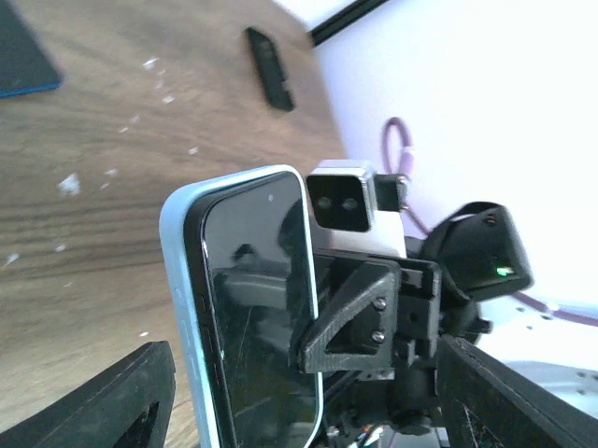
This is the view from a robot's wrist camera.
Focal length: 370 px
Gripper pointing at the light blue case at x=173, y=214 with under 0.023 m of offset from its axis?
no
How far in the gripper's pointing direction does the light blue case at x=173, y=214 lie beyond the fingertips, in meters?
0.036 m
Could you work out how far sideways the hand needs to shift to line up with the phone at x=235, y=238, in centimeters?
left 2.5 cm
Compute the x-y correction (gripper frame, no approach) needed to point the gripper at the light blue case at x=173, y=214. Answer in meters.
left 0.042 m / up 0.026 m
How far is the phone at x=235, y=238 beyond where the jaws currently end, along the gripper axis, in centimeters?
4.6 cm
